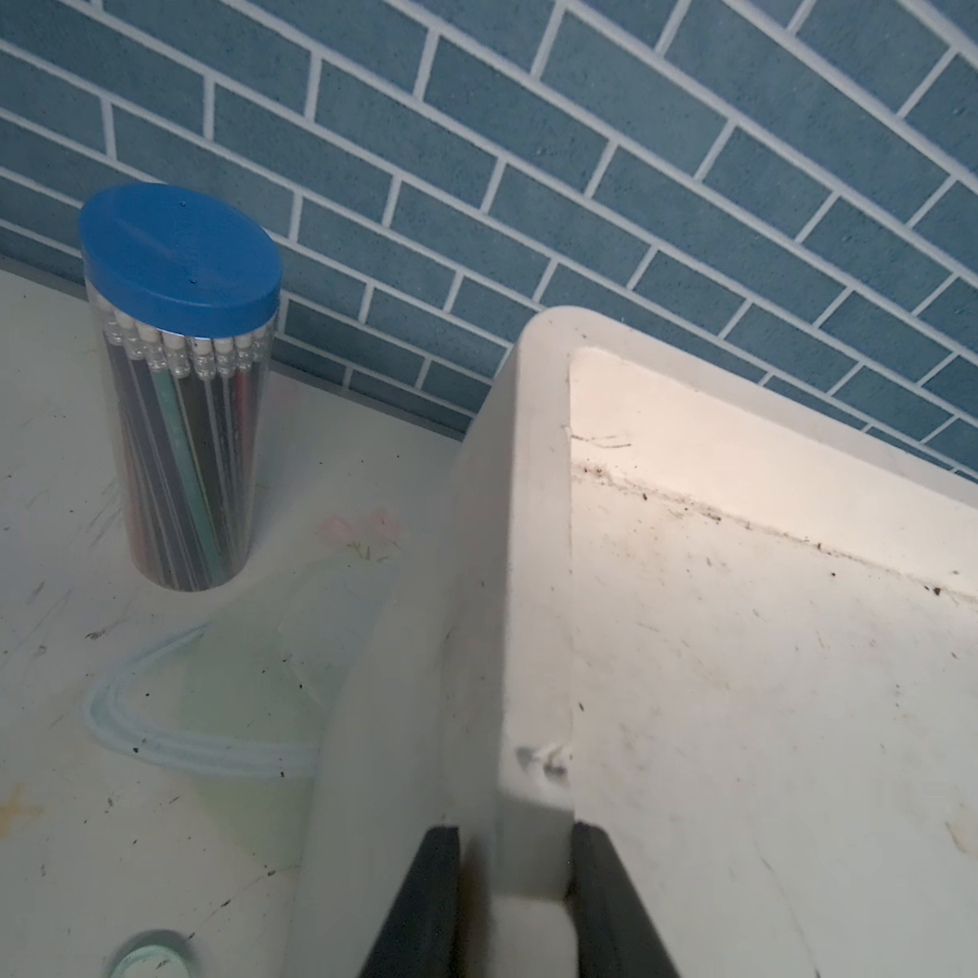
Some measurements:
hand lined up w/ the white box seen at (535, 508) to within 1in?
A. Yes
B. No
B.
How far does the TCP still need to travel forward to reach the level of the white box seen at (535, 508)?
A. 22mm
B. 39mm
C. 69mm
B.
